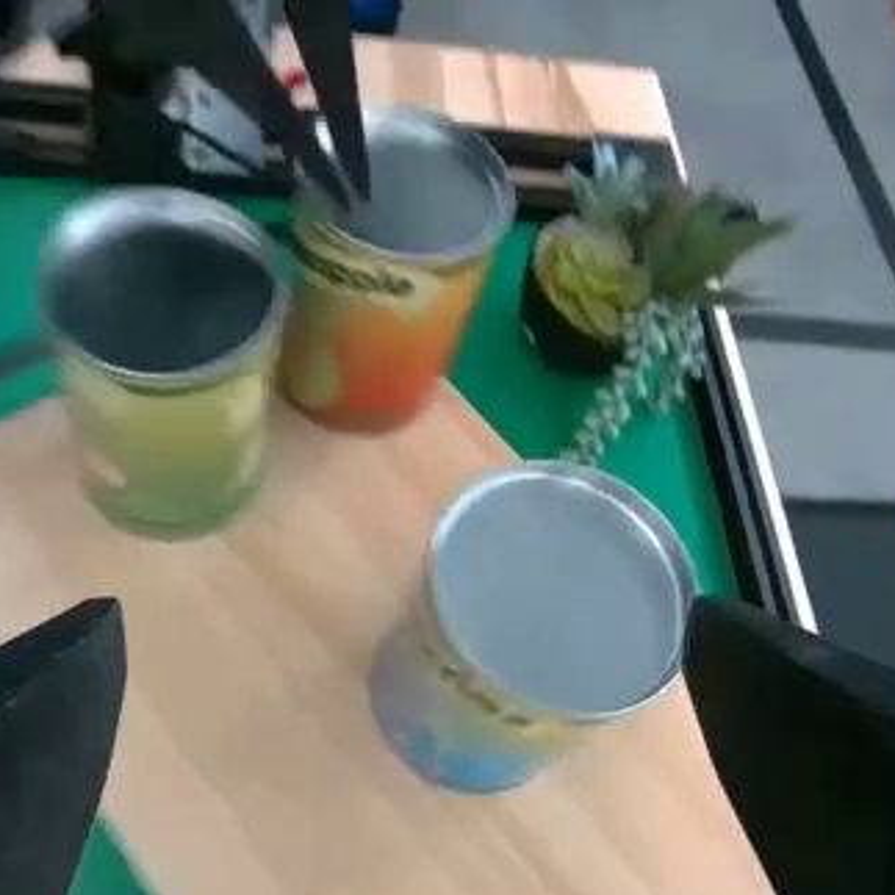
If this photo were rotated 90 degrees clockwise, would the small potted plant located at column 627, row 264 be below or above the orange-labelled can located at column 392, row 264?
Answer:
below
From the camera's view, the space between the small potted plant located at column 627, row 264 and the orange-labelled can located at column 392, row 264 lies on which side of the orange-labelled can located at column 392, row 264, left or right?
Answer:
right
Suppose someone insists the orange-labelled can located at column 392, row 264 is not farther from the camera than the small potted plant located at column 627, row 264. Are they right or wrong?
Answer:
right
